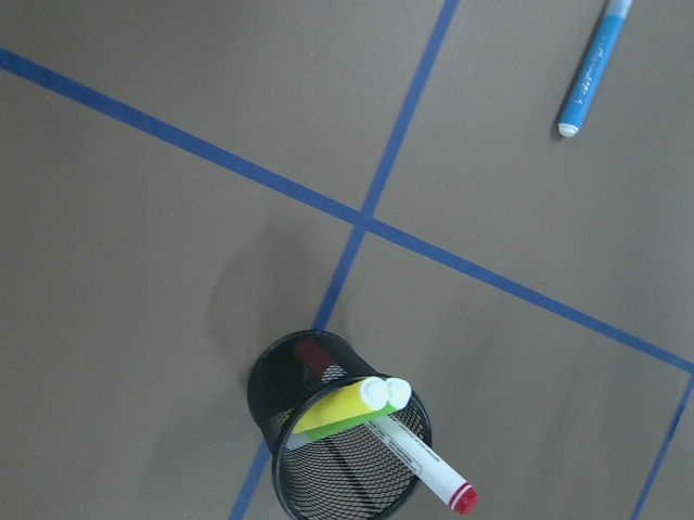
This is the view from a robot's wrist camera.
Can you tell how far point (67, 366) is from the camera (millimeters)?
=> From where the picture was taken, point (67, 366) is about 303 millimeters away.
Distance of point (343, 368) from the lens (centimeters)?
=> The estimated depth of point (343, 368) from the camera is 28.8 centimeters.
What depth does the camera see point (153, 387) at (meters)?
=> Looking through the camera, point (153, 387) is about 0.322 meters away.
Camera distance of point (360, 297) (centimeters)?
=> From where the picture was taken, point (360, 297) is about 36.1 centimeters away.
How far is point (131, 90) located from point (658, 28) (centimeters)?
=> From point (131, 90) to point (658, 28) it is 41.6 centimeters.
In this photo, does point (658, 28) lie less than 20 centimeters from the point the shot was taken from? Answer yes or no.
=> no
